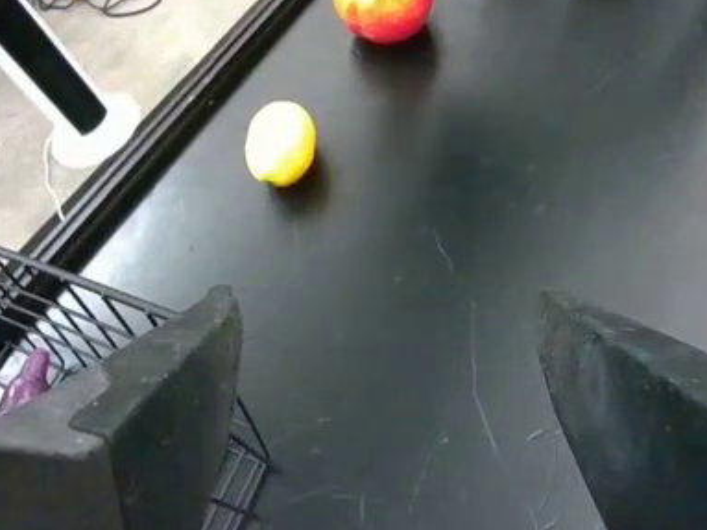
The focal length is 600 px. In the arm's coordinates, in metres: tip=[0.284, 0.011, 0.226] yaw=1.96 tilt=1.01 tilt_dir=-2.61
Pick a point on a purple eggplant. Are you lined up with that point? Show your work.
Purple eggplant: pixel (30, 377)
Where the gripper would land, going straight down: (465, 524)
Gap right in the picture ≈ -0.266 m
Gap up in the picture ≈ 0.094 m
Picture right, in the arm's axes = (cos(yaw), sin(yaw)) = (cos(1.96), sin(1.96)) = (-0.379, 0.925)
Picture up, in the arm's axes = (-sin(yaw), cos(yaw)) = (-0.925, -0.379)
Move = gap right × picture right + gap up × picture up = -0.266 × (-0.379, 0.925) + 0.094 × (-0.925, -0.379) = (0.014, -0.282) m
Goal = tip + move = (0.284, 0.011) + (0.014, -0.282) = (0.298, -0.271) m
Length of the move = √(0.014² + (-0.282)²) = 0.282 m
Lined up (within 0.02 m)? 0.282 ≥ 0.02, so no
